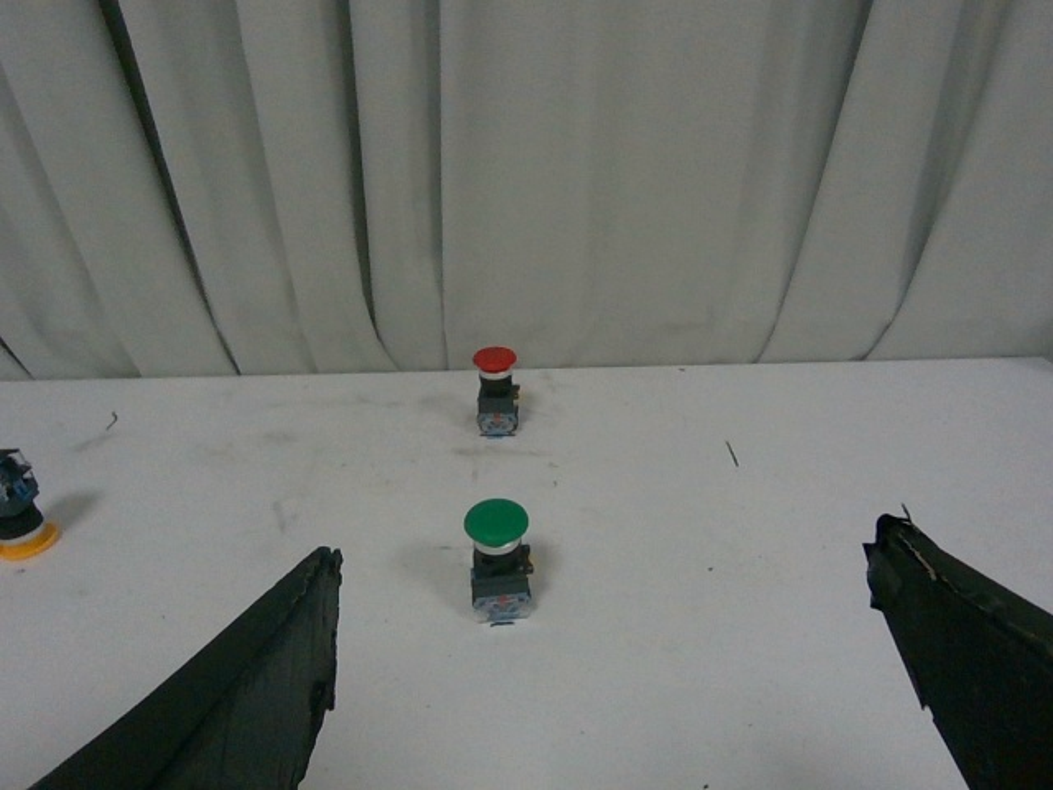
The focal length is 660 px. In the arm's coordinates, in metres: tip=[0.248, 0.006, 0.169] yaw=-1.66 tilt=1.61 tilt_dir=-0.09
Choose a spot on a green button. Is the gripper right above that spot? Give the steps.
Green button: at (496, 522)
Going straight down, the gripper lands: below the picture
Error right in the picture ~ -0.032 m
Error up in the picture ~ 0.229 m
Picture right, in the arm's axes = (cos(yaw), sin(yaw)) = (cos(-1.66), sin(-1.66)) = (-0.089, -0.996)
Picture up, in the arm's axes = (-sin(yaw), cos(yaw)) = (0.996, -0.089)
Move = error right * picture right + error up * picture up = -0.032 * (-0.089, -0.996) + 0.229 * (0.996, -0.089) = (0.231, 0.011) m
New position = tip + move = (0.248, 0.006) + (0.231, 0.011) = (0.479, 0.017) m
Length of the move = sqrt(0.231**2 + 0.011**2) = 0.231 m
Lined up (within 0.02 m)? 0.231 >= 0.02, so no
